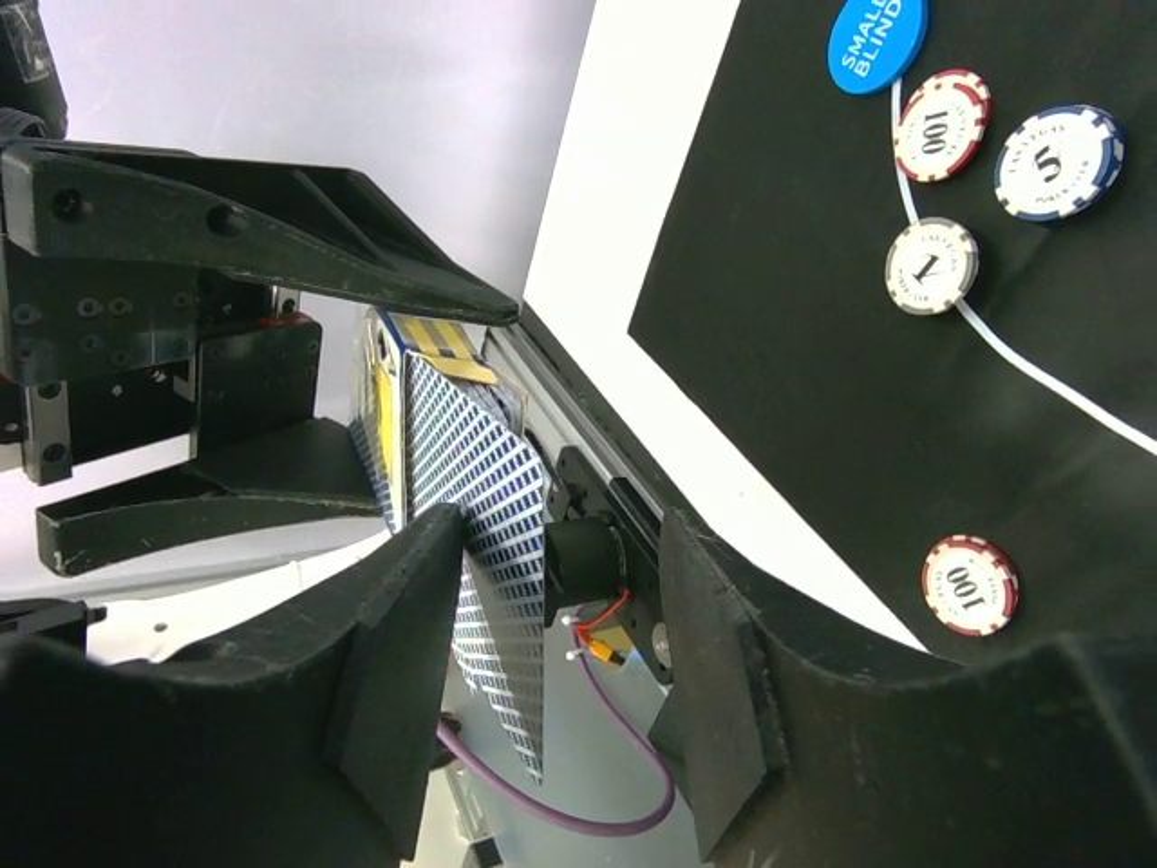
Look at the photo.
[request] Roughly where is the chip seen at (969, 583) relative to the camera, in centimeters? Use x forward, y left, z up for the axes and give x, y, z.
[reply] [30.0, -16.8, -6.4]
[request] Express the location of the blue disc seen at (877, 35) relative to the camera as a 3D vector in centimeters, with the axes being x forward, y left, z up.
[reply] [32.4, -13.9, 18.2]
